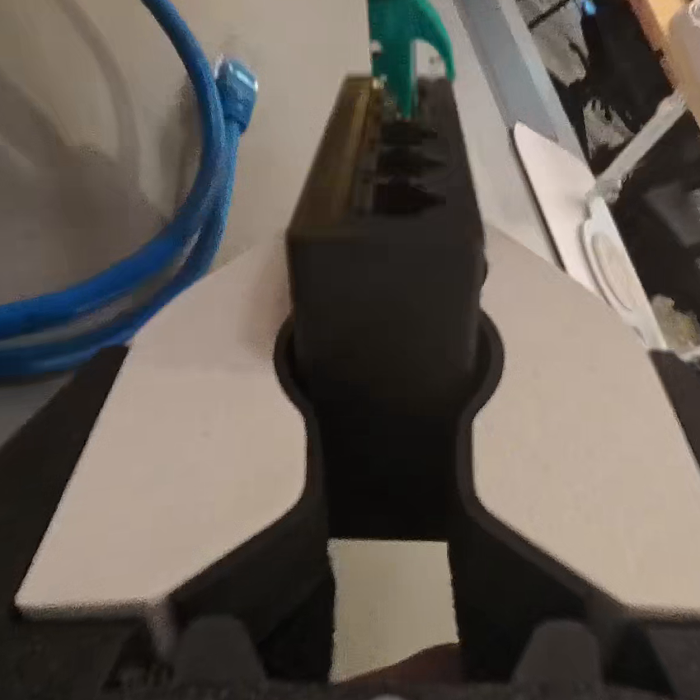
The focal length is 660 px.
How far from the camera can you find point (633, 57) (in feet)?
7.08

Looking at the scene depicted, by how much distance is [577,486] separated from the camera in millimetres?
74

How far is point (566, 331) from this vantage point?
0.313 ft

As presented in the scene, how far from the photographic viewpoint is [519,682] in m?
0.06

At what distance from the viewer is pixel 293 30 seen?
267 millimetres

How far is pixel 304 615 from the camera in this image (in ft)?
0.54

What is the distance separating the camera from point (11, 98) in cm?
15.7

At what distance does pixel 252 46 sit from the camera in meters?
0.24
